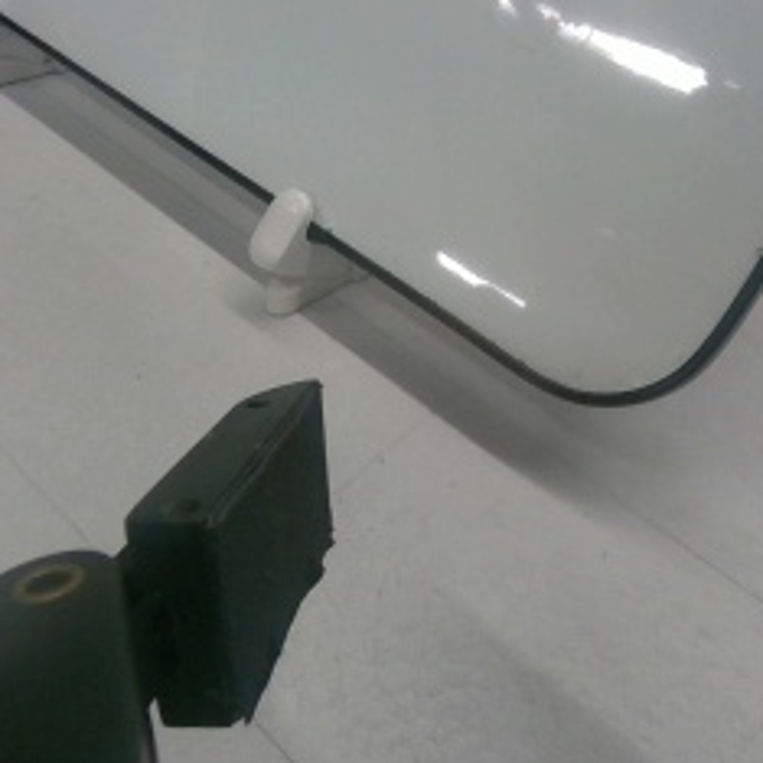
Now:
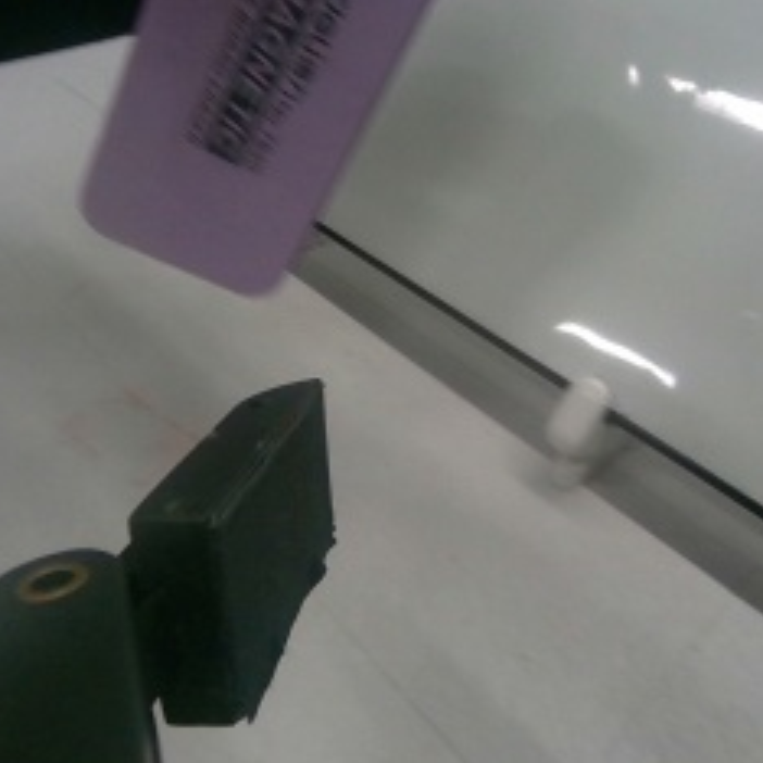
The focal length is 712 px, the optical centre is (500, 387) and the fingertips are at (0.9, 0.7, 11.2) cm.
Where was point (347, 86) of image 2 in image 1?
out of view
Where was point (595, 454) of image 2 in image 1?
[303, 274]
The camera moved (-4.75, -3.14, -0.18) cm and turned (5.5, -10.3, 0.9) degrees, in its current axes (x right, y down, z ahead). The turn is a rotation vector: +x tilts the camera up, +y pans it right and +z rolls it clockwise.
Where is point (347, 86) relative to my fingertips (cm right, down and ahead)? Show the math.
Match in image 1: out of view, so can't triangulate
Estimated depth: about 14.9 cm
Right of the camera = (x - centre x) * depth / focal length = (347 - 500) * 14.9 / 712 = -3.2 cm
Down from the camera = (y - centre y) * depth / focal length = (86 - 387) * 14.9 / 712 = -6.3 cm
From the fingertips = (right, down, depth) - fingertips = (-3.2, -6.3, 14.9) - (0.9, 0.7, 11.2) = (-4.1, -7.0, 3.7) cm
Between the fingers? no
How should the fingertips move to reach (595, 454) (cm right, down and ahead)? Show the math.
Match in image 1: (303, 274)
Lens distortion: small
Without the rotation = (303, 274) rotated by (-5.5, 10.3, -0.9) degrees = (436, 348)
Shift in x = 436 - 595 = -159 px
Pixels from centre = 436 - 500 = -64 px
Depth = (focal length * move right - pixels from centre * move ahead) / shift = (712 * (-4.75) - (-64) * (-0.18)) / (-159) = (-3382 - 11.52) / (-159) = -3393.52 / (-159) = 21.3 cm
Right of the camera = (x - centre x) * depth / focal length = (595 - 500) * 21.3 / 712 = 2.8 cm
Down from the camera = (y - centre y) * depth / focal length = (454 - 387) * 21.3 / 712 = 2.0 cm
From the fingertips = (right, down, depth) - fingertips = (2.8, 2.0, 21.3) - (0.9, 0.7, 11.2) = (1.9, 1.3, 10.1) cm
Between the fingers? no
